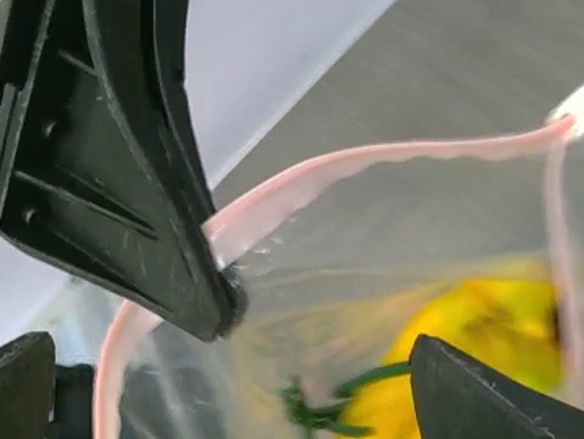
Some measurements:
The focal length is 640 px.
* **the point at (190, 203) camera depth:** 19.1 cm.
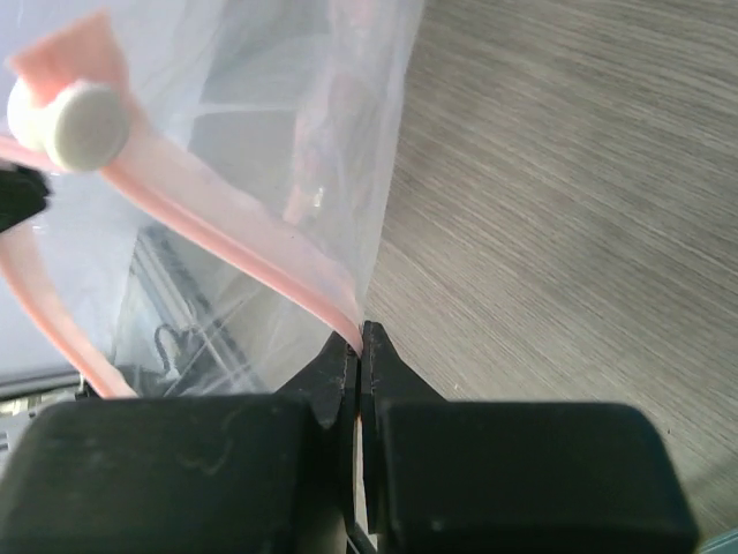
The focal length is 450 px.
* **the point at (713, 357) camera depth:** 21.9 cm.
